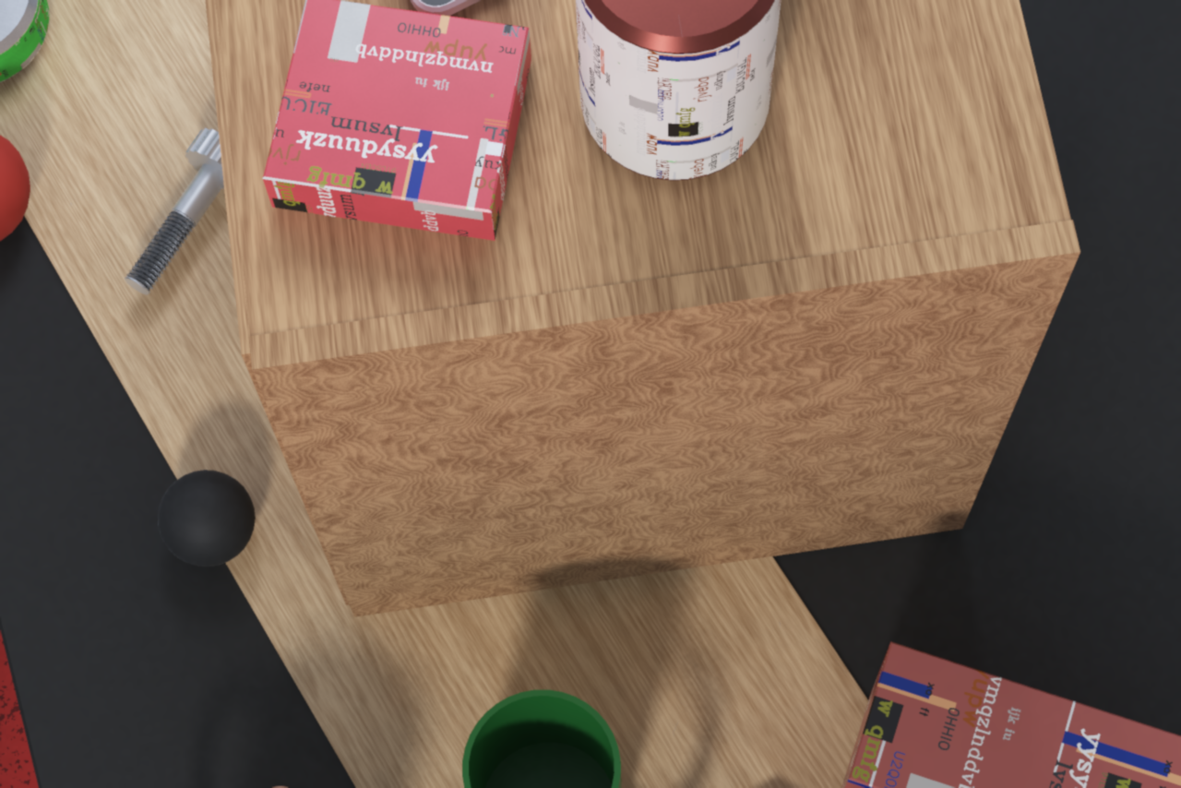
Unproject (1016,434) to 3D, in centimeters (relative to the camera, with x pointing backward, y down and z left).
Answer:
(-127.3, 2.1, -22.4)

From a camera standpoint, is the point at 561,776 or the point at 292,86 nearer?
the point at 292,86

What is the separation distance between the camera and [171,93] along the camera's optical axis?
1.350 metres

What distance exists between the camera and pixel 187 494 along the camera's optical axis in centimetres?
121.7

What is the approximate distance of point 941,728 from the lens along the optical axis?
1.115m

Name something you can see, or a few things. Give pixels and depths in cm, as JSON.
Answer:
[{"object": "box", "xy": [399, 118], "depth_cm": 91.7}]

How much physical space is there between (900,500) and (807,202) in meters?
0.297

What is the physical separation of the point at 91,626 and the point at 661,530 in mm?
304

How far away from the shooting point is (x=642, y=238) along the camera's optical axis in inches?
36.51

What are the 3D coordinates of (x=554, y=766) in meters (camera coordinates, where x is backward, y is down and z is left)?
(-1.210, 0.186, 0.018)

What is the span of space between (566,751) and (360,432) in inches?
11.31

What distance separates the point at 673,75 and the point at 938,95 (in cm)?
14.4

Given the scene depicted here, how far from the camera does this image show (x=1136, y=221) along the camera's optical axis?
1.315 metres

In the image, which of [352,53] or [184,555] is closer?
[352,53]

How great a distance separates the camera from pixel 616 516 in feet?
3.765

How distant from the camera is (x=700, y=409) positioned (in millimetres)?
1025

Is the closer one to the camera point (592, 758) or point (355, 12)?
point (355, 12)

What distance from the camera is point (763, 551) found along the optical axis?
123.9 centimetres
